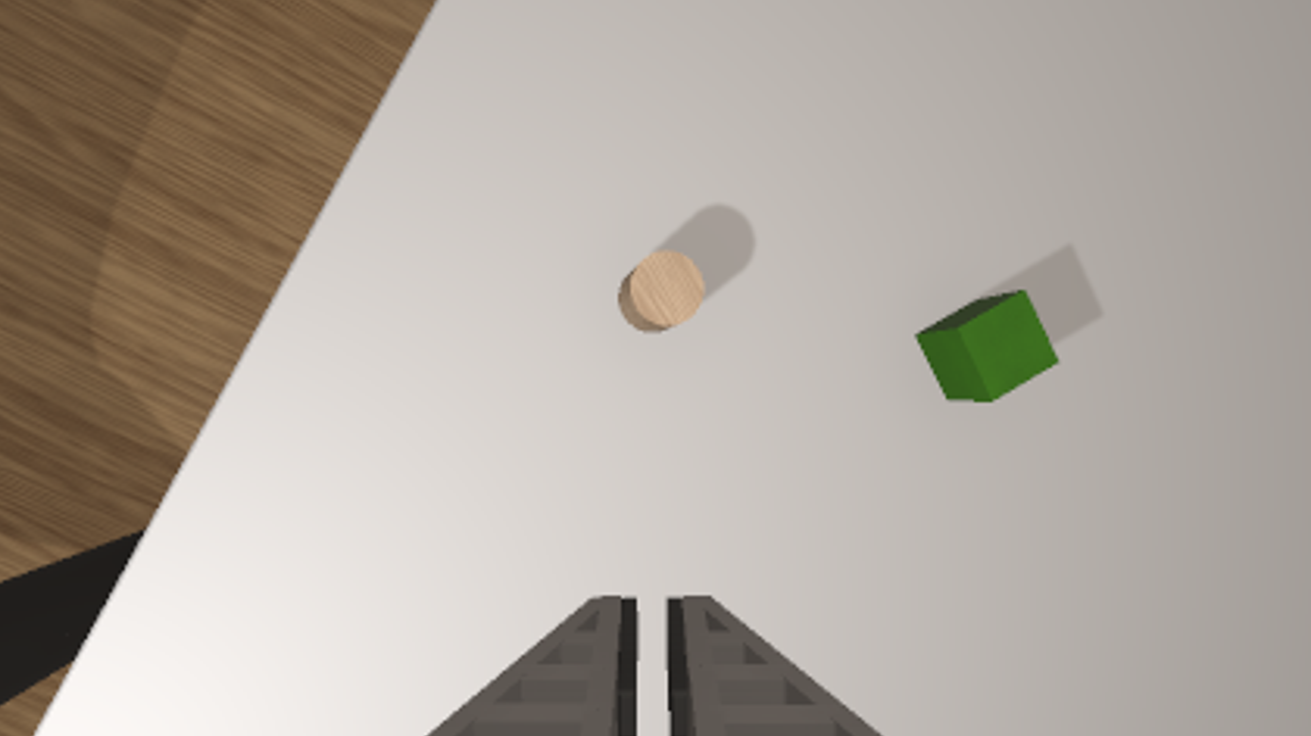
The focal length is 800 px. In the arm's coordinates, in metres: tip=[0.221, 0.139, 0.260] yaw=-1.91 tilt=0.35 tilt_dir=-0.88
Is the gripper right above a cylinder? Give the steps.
Cylinder: pixel (660, 291)
Where the gripper would land: (545, 463)
Error right in the picture ≈ 0.052 m
Error up in the picture ≈ 0.081 m
Picture right, in the arm's axes = (cos(yaw), sin(yaw)) = (cos(-1.91), sin(-1.91)) = (-0.333, -0.943)
Picture up, in the arm's axes = (-sin(yaw), cos(yaw)) = (0.943, -0.333)
Move = error right × picture right + error up × picture up = 0.052 × (-0.333, -0.943) + 0.081 × (0.943, -0.333) = (0.059, -0.076) m
Goal = tip + move = (0.221, 0.139) + (0.059, -0.076) = (0.280, 0.063) m
Distance to move = √(0.059² + (-0.076)²) = 0.096 m
Lined up (within 0.02 m)? 0.096 ≥ 0.02, so no
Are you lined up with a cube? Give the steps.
Cube: pixel (987, 347)
Where the gripper would land: (545, 463)
Error right in the picture ≈ 0.216 m
Error up in the picture ≈ 0.055 m
Picture right, in the arm's axes = (cos(yaw), sin(yaw)) = (cos(-1.91), sin(-1.91)) = (-0.333, -0.943)
Picture up, in the arm's axes = (-sin(yaw), cos(yaw)) = (0.943, -0.333)
Move = error right × picture right + error up × picture up = 0.216 × (-0.333, -0.943) + 0.055 × (0.943, -0.333) = (-0.020, -0.222) m
Goal = tip + move = (0.221, 0.139) + (-0.020, -0.222) = (0.201, -0.083) m
Distance to move = √((-0.020)² + (-0.222)²) = 0.223 m
Lined up (within 0.02 m)? 0.223 ≥ 0.02, so no
